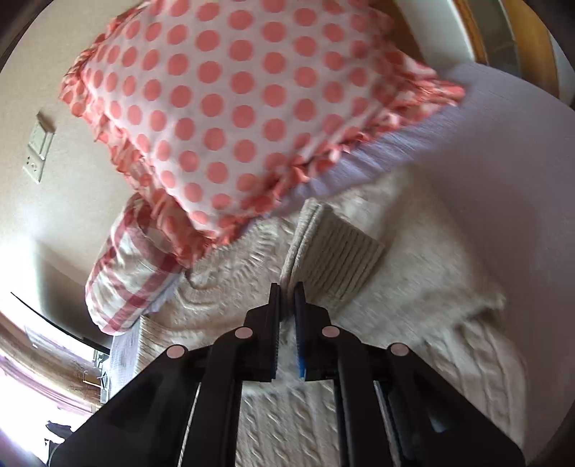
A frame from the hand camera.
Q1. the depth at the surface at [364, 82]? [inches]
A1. about 8.5 inches

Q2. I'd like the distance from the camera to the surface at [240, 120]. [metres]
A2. about 0.228 metres

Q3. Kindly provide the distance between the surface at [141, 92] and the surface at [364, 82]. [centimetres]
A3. about 27.7 centimetres

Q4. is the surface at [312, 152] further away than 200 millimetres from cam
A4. yes

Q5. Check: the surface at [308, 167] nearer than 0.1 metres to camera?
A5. no

